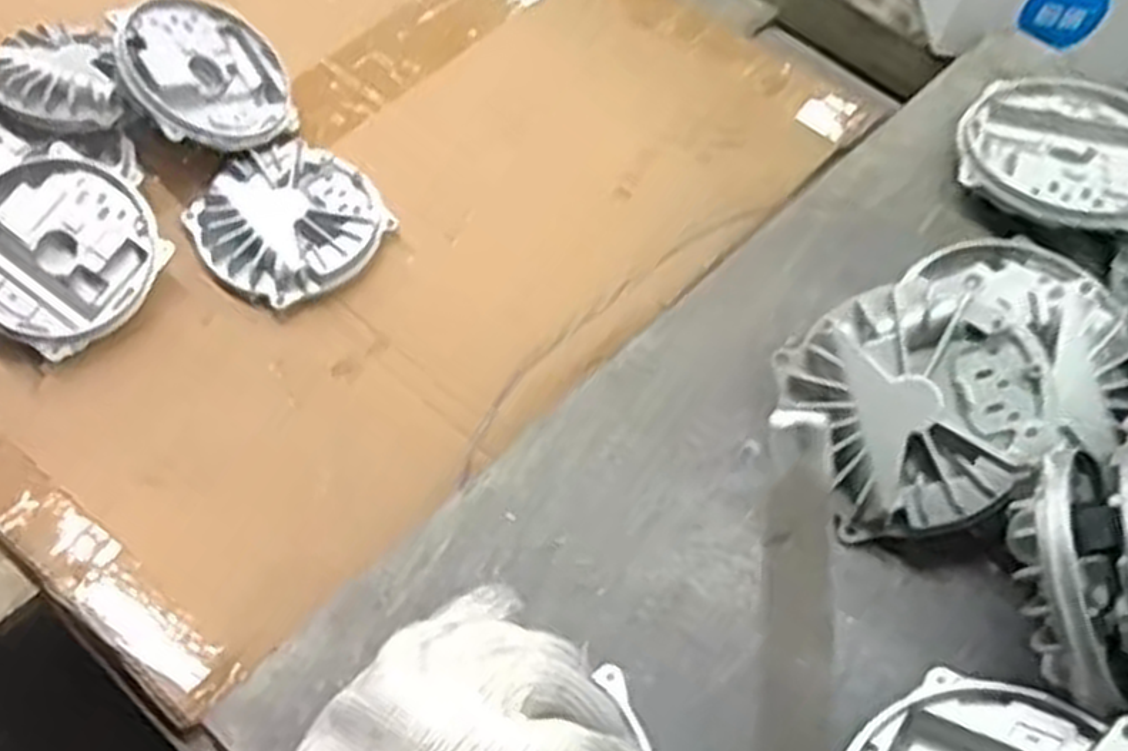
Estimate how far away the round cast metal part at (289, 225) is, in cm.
67.1
